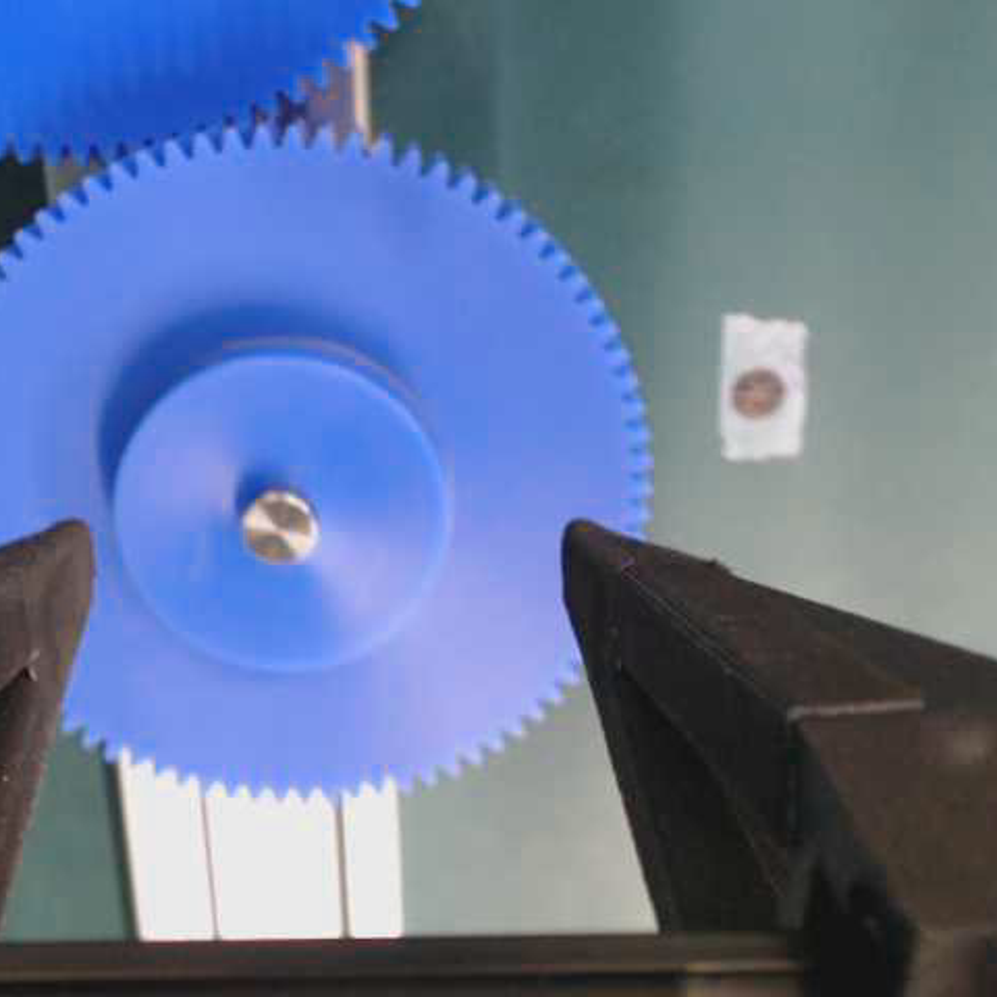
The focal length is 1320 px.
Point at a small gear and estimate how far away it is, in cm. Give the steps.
Position in the image: (289, 464)
Edge pixels: (98, 175), (500, 748)
Span in the image = sqrt((500 - 98)**2 + (748 - 175)**2) = 700 px
True span ~ 12.3 cm
Depth = focal length * true span / span in the image = 1320 * 12.3 / 700 = 23.2 cm
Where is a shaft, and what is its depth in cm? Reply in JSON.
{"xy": [279, 526], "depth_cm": 21.7}
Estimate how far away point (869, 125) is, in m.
0.274
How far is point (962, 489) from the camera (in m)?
0.303
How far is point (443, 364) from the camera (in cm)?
21.6
